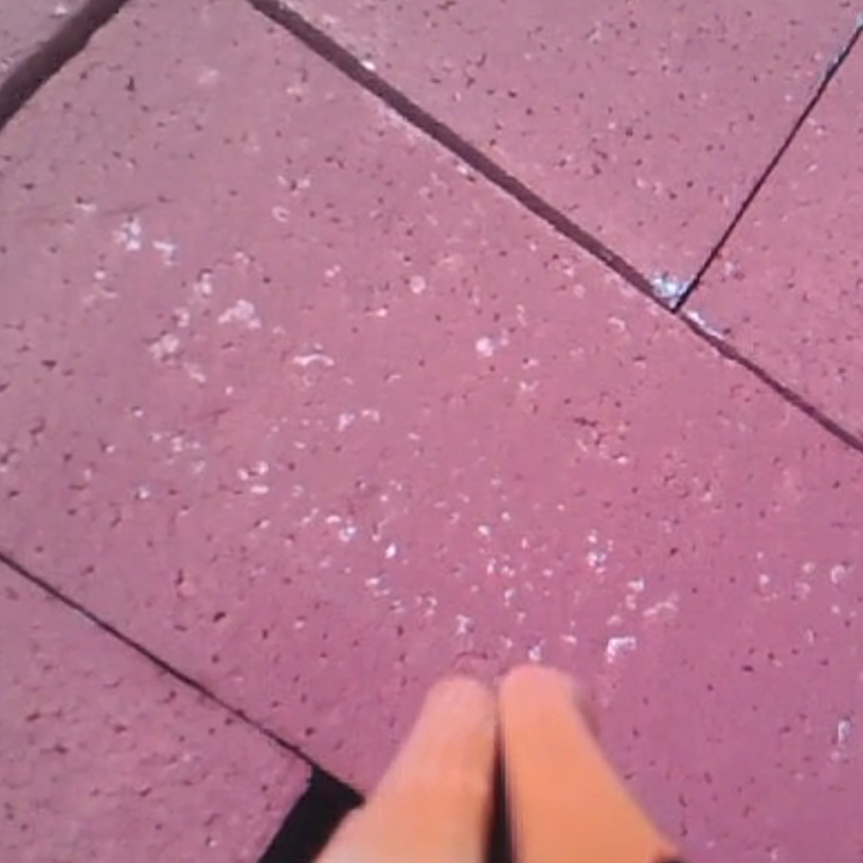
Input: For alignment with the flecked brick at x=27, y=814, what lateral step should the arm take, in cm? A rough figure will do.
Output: left by 8 cm
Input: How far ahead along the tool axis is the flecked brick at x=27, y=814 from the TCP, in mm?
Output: 50 mm
